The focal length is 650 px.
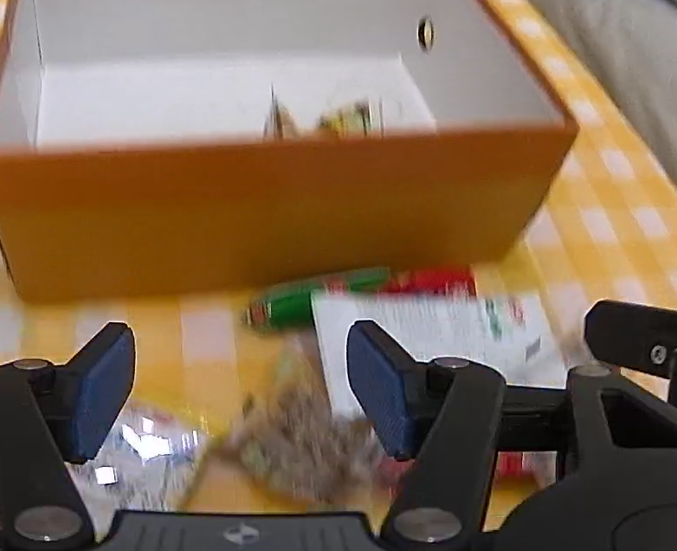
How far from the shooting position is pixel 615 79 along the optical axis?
696 mm

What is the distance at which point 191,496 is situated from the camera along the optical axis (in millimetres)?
279

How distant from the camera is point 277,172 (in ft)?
0.91

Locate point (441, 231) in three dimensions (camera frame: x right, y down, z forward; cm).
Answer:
(5.6, -2.3, 34.8)

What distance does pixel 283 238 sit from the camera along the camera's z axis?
12.41 inches

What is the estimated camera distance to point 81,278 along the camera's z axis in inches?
12.00

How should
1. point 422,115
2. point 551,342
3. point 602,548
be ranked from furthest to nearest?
1. point 422,115
2. point 551,342
3. point 602,548

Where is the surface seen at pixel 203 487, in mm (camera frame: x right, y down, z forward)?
(-59, 99, 283)

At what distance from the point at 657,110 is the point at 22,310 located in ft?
2.16

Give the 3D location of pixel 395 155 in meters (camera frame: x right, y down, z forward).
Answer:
(0.026, -0.053, 0.288)

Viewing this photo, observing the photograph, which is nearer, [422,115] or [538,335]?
[538,335]

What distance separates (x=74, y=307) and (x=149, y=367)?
53 mm

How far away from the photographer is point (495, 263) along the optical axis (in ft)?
1.30

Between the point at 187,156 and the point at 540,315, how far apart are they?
0.21 meters

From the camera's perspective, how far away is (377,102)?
46.9 centimetres

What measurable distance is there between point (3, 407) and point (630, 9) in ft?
2.73

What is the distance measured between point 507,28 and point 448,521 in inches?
13.91

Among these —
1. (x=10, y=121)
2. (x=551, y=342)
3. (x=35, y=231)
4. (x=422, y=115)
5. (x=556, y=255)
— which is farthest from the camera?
(x=422, y=115)

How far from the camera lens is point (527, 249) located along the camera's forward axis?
41.0cm

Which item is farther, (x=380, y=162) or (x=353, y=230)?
(x=353, y=230)

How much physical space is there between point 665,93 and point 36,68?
0.64m

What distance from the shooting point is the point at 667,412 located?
8.9cm

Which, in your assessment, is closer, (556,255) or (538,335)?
(538,335)
